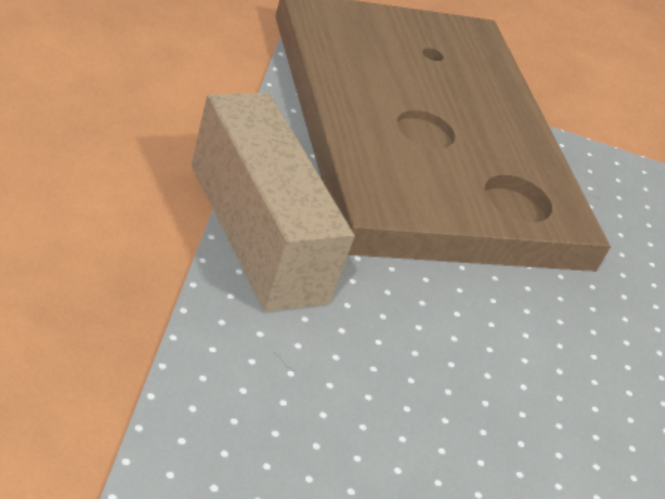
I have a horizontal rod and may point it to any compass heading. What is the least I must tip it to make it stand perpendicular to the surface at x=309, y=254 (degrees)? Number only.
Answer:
0
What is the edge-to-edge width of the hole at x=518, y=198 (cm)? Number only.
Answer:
2.9
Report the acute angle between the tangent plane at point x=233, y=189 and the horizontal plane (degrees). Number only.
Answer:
90
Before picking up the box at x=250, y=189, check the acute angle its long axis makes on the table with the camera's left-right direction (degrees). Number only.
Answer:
66
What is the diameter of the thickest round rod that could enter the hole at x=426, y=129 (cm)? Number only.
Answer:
2.6
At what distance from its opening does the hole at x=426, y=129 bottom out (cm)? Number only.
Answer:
0.4
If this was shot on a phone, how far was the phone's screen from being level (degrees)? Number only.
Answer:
51
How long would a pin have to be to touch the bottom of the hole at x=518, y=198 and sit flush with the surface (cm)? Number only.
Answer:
0.7
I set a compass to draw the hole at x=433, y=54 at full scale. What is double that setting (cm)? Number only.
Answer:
1.0
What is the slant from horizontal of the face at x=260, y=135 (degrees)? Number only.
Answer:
0
